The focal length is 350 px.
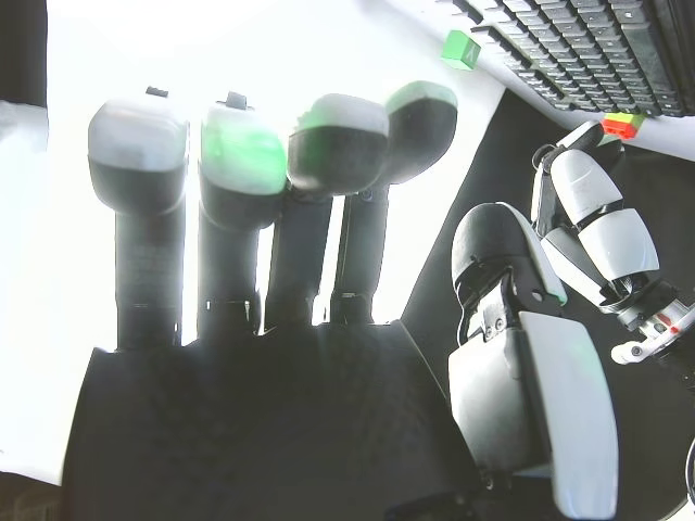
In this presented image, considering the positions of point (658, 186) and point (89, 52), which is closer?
point (89, 52)

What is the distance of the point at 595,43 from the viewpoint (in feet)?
0.77

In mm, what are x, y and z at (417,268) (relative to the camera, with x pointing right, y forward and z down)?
(117, 595, -19)

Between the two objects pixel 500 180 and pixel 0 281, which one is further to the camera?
pixel 500 180

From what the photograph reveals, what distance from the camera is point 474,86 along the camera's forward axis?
0.49 meters

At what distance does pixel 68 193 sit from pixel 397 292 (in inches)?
18.25

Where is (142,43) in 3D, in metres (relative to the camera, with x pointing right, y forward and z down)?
(-0.190, 0.303, -0.217)

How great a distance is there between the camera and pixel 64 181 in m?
0.33

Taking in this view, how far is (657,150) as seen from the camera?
0.53m

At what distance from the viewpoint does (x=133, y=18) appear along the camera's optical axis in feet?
0.96

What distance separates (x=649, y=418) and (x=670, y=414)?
0.03 meters

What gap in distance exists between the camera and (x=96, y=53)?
295 mm

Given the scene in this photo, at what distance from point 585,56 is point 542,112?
0.35 meters

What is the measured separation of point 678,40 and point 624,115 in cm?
22.9

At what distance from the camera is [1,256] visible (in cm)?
34.2

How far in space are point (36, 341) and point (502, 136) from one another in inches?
27.97

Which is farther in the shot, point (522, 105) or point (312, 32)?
point (522, 105)

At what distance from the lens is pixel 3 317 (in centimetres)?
36.5

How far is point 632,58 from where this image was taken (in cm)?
23.7

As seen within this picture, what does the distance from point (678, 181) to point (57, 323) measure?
930 mm

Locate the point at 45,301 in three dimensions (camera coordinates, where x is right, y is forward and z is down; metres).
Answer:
(-0.344, 0.374, 0.024)
